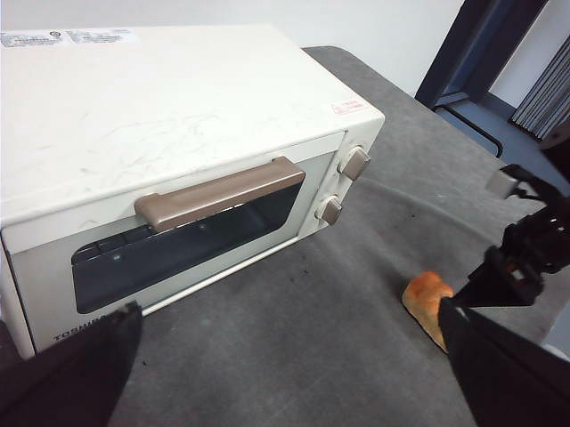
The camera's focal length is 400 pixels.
Suppose the picture is mirrored top-to-bottom. Is the beige bar handle at (166, 211) then to the right or left of the golden-orange bread at (422, 295)?
A. right
B. left
B. left
If the aim is to nudge the beige bar handle at (166, 211) so it ends up nearer the golden-orange bread at (422, 295), should the gripper contact the beige bar handle at (166, 211) on its right or left side from the camera's perspective?
A. right
B. left
B. left
Suppose the wrist-camera picture is spun 180 degrees. Of the beige bar handle at (166, 211) or the golden-orange bread at (422, 295), which ends up closer to the image's top?
A. the beige bar handle
B. the golden-orange bread
B. the golden-orange bread
Using a heat-style depth colormap where near is light and far is dark, would the golden-orange bread at (422, 295) or the beige bar handle at (166, 211) be the darker patch? Select the beige bar handle at (166, 211) or the golden-orange bread at (422, 295).
A. the golden-orange bread
B. the beige bar handle
A. the golden-orange bread
